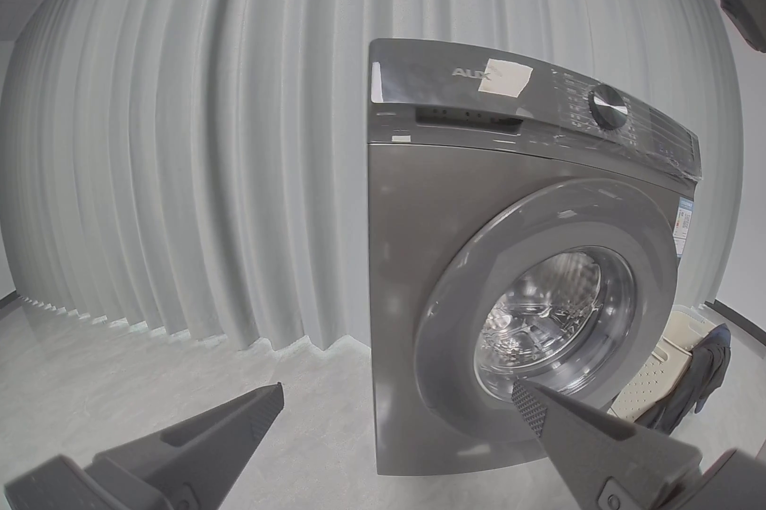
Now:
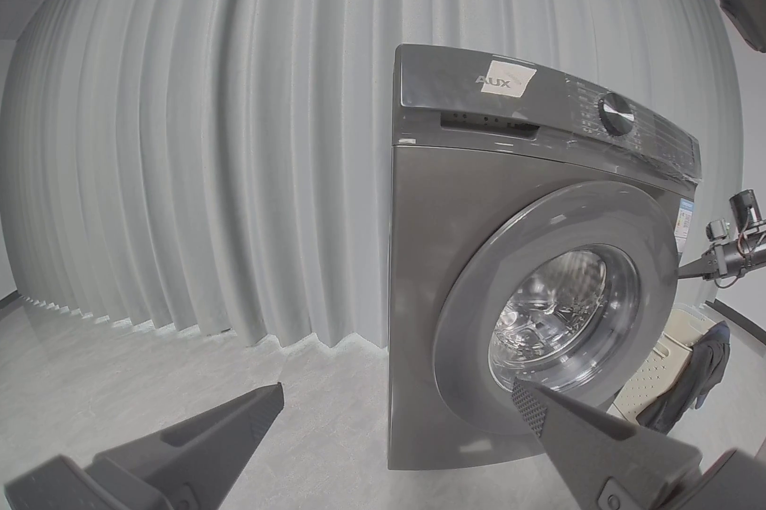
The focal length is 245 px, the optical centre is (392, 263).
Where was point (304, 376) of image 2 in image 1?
[296, 378]
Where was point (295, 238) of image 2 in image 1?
[287, 240]
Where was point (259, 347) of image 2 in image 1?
[252, 350]
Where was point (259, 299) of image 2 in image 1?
[252, 300]
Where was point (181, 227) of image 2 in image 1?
[174, 228]
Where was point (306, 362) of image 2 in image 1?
[298, 364]
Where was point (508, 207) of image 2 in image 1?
[491, 207]
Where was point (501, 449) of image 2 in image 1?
[496, 454]
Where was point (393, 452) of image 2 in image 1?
[382, 457]
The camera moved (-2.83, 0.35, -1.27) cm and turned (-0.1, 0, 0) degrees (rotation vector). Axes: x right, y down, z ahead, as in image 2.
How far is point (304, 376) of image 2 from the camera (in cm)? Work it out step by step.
In image 1: (296, 378)
Lens distortion: too large to triangulate
Estimated depth ≈ 81.9 cm
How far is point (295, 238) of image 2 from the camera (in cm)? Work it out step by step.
In image 1: (287, 240)
Lens distortion: small
Without the rotation = (287, 240) rotated by (0.1, 0, 0) degrees = (287, 240)
Parallax in x = 287 − 295 = -8 px, too small to triangulate
Estimated depth ≈ 86.2 cm
